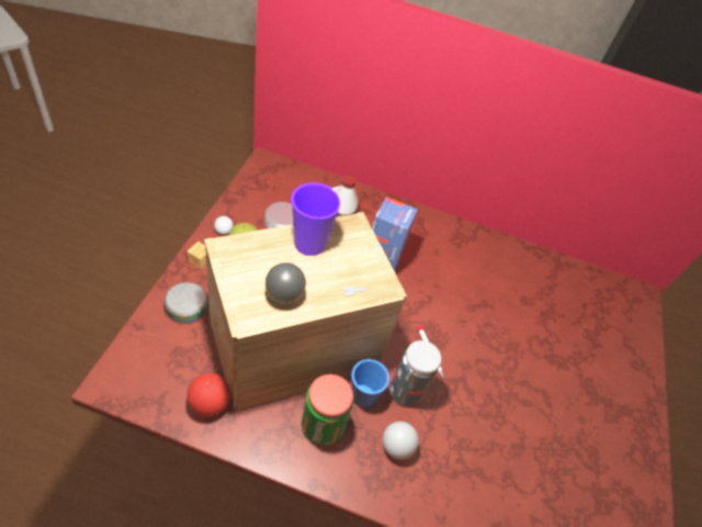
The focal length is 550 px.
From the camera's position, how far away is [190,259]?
4.063ft

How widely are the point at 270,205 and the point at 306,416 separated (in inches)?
22.14

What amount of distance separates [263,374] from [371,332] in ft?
0.672

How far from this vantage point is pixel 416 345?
40.40 inches

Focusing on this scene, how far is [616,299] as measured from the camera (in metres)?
1.381

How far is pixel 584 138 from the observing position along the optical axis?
1207 mm

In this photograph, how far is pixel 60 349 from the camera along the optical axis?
6.376 ft

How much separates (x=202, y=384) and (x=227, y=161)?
1.848 meters

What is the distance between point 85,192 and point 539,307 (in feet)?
6.503

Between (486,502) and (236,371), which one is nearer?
(236,371)

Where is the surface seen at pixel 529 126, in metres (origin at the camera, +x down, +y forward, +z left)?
(-0.302, 1.228, -0.394)

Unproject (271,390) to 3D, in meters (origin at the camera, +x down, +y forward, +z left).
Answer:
(0.237, 1.037, 0.149)

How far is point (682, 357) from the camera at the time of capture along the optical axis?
7.725 ft

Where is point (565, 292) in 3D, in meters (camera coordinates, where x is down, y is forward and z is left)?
(0.072, 1.368, -0.529)

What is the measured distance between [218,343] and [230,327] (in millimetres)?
237

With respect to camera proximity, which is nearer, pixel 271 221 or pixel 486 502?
pixel 486 502

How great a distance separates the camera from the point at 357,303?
0.927 m

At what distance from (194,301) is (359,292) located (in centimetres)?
39.4

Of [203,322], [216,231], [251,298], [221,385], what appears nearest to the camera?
[251,298]

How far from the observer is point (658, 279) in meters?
1.414

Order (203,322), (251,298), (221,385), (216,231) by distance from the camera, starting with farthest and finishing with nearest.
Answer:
(216,231)
(203,322)
(221,385)
(251,298)

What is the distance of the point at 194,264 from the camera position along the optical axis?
48.85 inches

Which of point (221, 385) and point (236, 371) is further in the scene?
point (221, 385)
